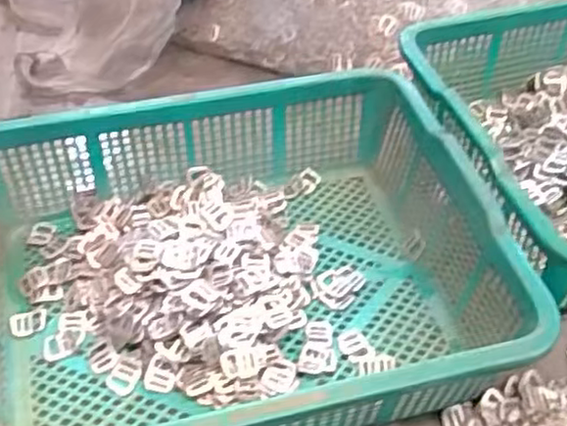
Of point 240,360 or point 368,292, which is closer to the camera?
point 240,360

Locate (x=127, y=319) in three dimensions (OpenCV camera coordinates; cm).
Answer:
(-14.3, 9.8, 62.7)

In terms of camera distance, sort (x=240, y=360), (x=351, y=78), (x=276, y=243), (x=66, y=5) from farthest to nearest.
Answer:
(x=66, y=5)
(x=351, y=78)
(x=276, y=243)
(x=240, y=360)

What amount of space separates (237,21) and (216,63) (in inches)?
2.86

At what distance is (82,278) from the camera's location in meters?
0.674

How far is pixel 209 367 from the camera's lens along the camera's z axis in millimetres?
606

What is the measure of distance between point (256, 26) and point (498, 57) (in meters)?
0.328

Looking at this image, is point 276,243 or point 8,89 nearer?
point 276,243

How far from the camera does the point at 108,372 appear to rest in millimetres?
615

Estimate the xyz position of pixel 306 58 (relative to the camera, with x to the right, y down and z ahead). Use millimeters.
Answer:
(30, -212, 962)

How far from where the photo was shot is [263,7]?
99.3cm

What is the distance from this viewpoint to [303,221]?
752 mm

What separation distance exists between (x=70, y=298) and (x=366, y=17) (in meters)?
0.576

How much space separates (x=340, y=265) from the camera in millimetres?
719

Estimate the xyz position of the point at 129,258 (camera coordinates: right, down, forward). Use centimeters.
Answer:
(-14.7, 4.3, 65.5)

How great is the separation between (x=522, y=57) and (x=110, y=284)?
604mm

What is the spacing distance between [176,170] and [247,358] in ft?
0.817

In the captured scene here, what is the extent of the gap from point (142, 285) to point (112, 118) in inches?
6.95

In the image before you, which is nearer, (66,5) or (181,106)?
(181,106)

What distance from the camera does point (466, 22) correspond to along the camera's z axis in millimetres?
836

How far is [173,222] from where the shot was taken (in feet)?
2.268

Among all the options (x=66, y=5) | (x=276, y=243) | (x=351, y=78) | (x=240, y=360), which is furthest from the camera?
(x=66, y=5)

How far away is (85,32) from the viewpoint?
962mm
